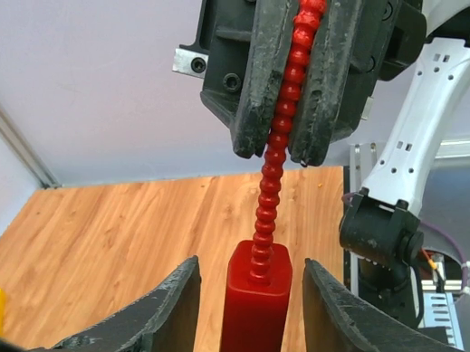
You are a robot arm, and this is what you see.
How far off is the red block from whoever took this picture?
A: 0.115 m
B: 0.176 m
C: 0.270 m
D: 0.415 m
Answer:
A: 0.115 m
